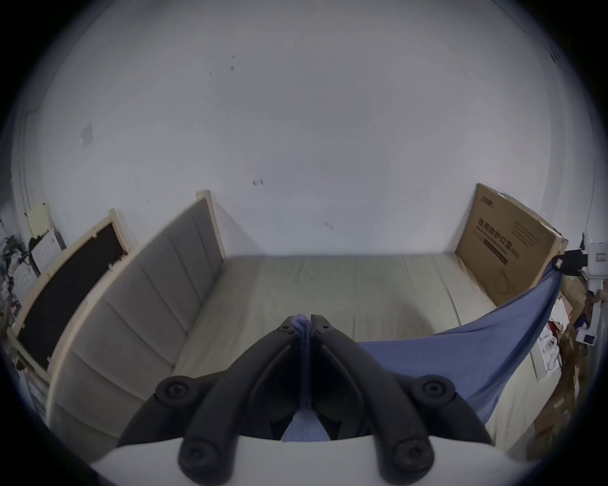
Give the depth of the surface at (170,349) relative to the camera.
About 436 mm.
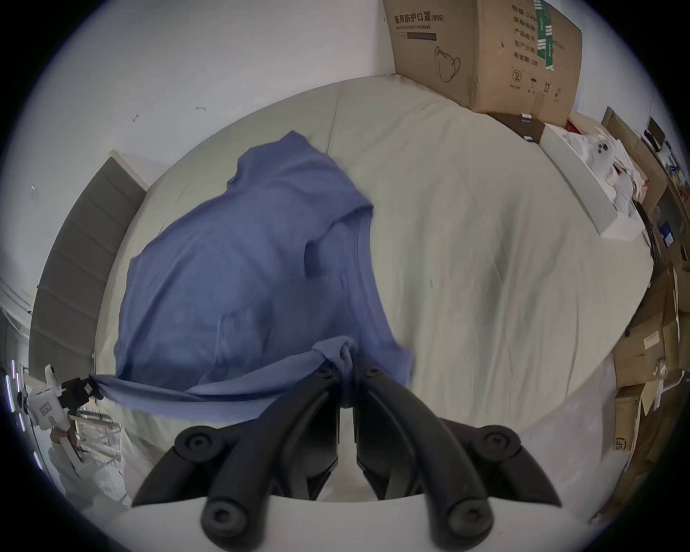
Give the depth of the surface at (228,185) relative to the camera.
About 347 mm.
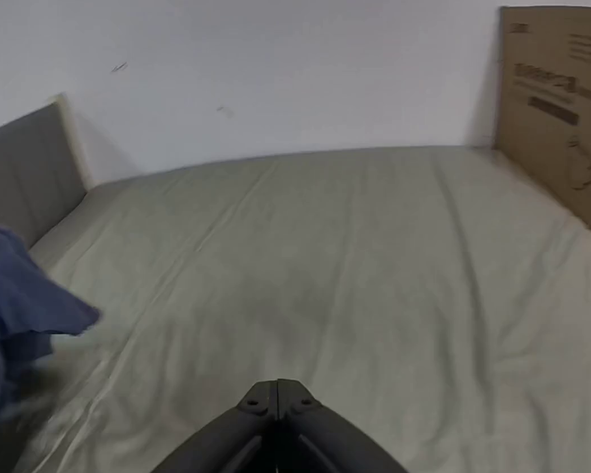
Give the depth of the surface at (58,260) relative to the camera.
About 638 mm.
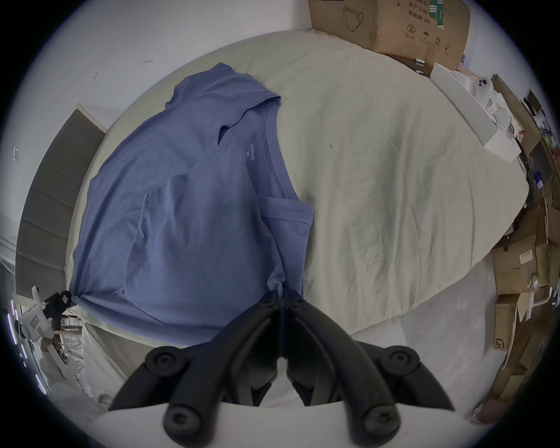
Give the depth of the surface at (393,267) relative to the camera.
About 128 mm.
